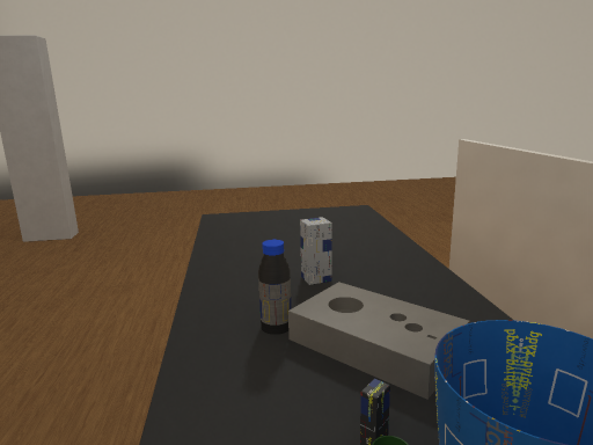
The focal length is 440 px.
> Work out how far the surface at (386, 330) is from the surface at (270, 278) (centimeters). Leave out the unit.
16.8
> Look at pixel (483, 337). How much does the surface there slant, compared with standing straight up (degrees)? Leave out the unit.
4
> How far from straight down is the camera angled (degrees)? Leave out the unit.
74
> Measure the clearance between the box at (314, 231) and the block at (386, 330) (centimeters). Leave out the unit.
9.8
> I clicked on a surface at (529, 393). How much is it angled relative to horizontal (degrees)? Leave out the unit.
83
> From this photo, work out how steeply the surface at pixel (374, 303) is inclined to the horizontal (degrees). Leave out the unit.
0
